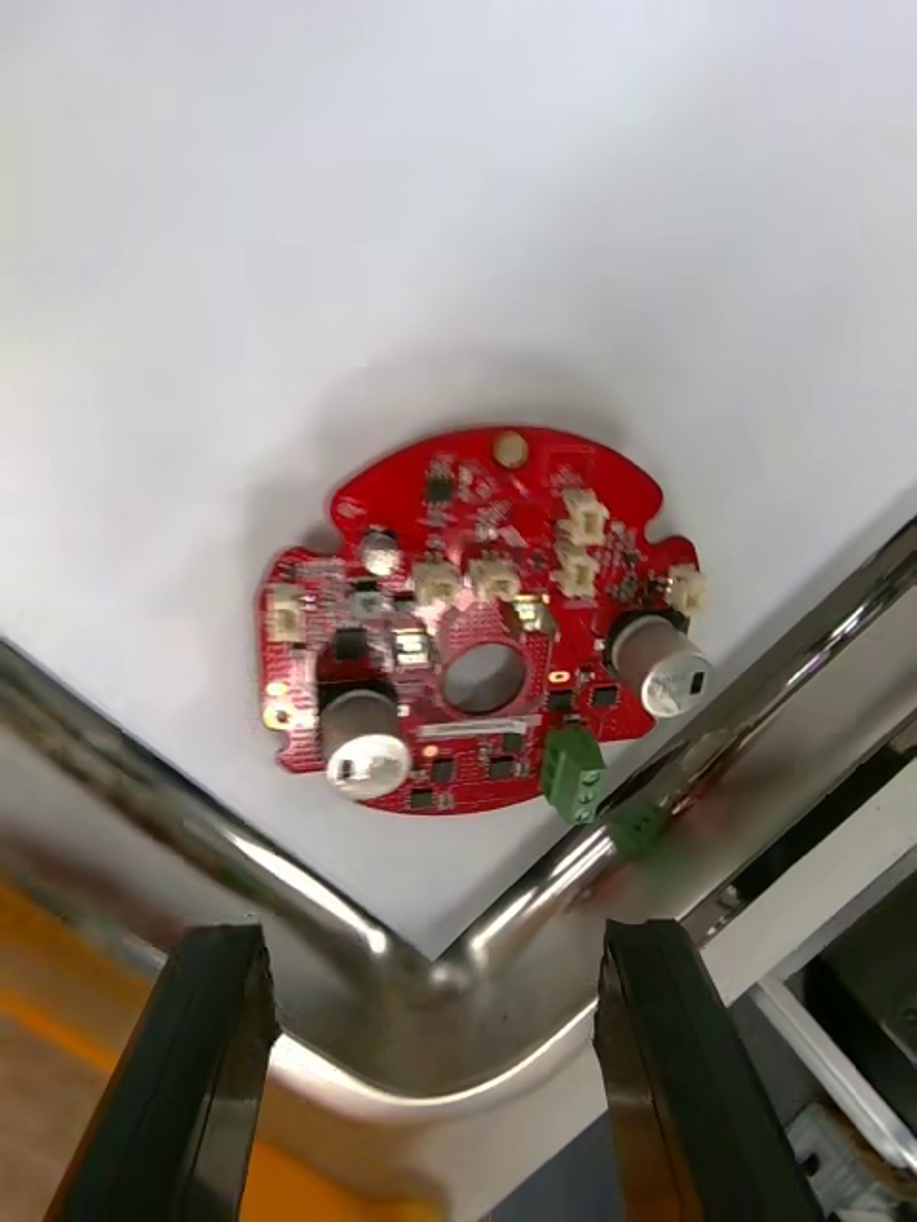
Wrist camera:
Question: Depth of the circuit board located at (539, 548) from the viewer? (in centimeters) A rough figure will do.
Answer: 15 cm

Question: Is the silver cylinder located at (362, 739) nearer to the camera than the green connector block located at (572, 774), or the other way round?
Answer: The silver cylinder

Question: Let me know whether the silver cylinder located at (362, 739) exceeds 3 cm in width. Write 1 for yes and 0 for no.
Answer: 0

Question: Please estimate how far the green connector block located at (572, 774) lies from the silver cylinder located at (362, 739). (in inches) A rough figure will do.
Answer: 2 in

